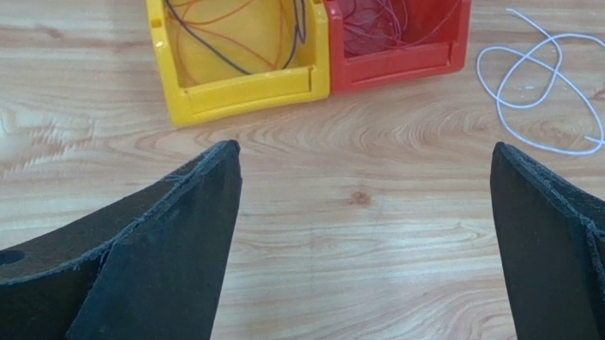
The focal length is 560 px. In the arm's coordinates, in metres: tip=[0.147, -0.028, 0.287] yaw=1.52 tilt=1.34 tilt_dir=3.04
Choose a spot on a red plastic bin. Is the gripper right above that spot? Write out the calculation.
Red plastic bin: at (427, 54)
Where the gripper would land: (273, 285)
Gap right in the picture ≈ 0.106 m
Gap up in the picture ≈ 0.182 m
Picture right, in the arm's axes = (cos(yaw), sin(yaw)) = (cos(1.52), sin(1.52)) = (0.051, 0.999)
Picture up, in the arm's axes = (-sin(yaw), cos(yaw)) = (-0.999, 0.051)
Move = gap right · picture right + gap up · picture up = 0.106 · (0.051, 0.999) + 0.182 · (-0.999, 0.051) = (-0.176, 0.115) m
New position = tip + move = (0.147, -0.028) + (-0.176, 0.115) = (-0.029, 0.087) m
Distance to move = √((-0.176)² + 0.115²) = 0.210 m
Lined up (within 0.02 m)? 0.210 ≥ 0.02, so no
